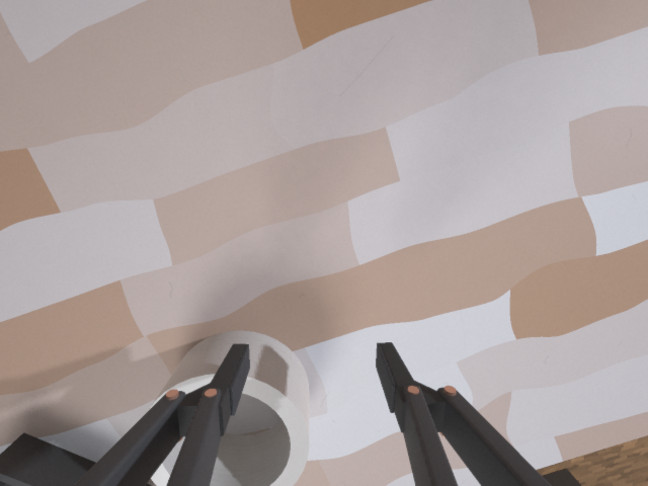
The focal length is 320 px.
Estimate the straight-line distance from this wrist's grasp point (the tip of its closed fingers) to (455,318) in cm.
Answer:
11.5

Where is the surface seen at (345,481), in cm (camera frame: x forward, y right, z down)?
(25.3, 1.7, 19.1)

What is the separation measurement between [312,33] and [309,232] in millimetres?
116

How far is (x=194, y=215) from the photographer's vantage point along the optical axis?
201 mm

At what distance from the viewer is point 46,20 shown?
17.4cm

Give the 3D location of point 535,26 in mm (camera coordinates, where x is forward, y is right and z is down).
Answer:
(186, 125, -128)

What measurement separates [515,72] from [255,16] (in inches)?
6.19

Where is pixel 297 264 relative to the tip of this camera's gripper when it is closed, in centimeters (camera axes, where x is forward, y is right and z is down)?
(4.2, -1.2, -4.6)

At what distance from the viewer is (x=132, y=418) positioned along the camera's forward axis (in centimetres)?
23.1

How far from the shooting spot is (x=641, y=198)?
21.3 centimetres

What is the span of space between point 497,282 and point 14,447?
0.35 meters

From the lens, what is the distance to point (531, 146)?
0.20 meters

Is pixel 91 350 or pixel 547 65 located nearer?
pixel 547 65

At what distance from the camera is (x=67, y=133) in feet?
0.61

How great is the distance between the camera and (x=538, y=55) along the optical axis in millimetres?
190

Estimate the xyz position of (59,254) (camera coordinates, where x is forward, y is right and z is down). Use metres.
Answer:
(0.202, -0.170, 0.007)

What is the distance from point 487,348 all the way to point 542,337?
0.04m

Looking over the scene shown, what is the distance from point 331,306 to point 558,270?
161 millimetres

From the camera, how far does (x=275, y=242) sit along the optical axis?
207mm

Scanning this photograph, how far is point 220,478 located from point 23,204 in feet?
0.70

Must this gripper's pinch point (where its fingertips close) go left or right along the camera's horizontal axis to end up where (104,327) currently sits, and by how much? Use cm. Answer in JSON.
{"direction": "left", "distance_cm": 14.3}

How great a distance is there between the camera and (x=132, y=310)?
0.698 feet
